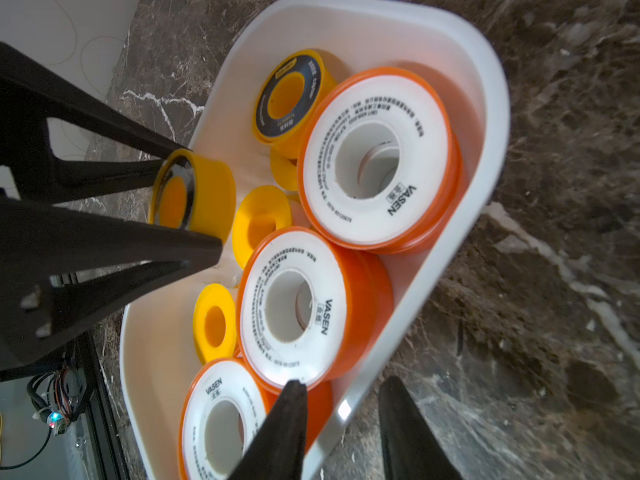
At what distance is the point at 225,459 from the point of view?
0.149 meters

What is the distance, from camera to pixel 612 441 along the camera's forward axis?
94mm

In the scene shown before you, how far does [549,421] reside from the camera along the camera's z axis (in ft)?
0.348

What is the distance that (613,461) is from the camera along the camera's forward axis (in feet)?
0.307

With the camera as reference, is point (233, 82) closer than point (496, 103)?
No

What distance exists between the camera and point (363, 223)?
0.114m

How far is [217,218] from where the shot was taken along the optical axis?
0.136m

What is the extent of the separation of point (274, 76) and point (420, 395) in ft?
0.627

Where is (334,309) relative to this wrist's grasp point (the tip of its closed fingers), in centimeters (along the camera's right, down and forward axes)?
(-0.2, -2.3, 1.8)

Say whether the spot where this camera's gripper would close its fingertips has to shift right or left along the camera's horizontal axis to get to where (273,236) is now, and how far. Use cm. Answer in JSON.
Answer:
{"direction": "left", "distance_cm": 3.2}

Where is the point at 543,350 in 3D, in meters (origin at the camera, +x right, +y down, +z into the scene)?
(0.098, 0.045, 0.109)

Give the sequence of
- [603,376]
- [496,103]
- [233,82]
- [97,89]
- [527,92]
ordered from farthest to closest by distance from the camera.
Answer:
[97,89] → [233,82] → [527,92] → [603,376] → [496,103]

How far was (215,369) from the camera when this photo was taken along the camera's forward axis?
0.522ft

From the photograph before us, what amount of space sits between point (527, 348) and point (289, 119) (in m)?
0.158

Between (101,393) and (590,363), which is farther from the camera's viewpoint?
(101,393)

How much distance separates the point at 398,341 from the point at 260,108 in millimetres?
150

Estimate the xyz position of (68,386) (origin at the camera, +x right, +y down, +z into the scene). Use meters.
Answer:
(-0.343, 0.188, 0.401)

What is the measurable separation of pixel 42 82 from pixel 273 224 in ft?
0.387

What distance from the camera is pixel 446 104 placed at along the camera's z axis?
105mm

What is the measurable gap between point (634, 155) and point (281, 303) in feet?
0.544

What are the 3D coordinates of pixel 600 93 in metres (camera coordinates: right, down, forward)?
(0.123, -0.060, 0.107)

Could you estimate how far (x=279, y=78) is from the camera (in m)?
0.165

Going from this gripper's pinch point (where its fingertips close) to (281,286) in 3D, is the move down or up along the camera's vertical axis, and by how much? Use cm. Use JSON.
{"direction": "up", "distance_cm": 2.8}

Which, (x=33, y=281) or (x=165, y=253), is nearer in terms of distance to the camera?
(x=33, y=281)

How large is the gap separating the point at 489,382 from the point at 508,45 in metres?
0.158

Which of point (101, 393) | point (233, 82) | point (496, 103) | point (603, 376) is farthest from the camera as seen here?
point (101, 393)

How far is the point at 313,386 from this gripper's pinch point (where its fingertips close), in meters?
0.024
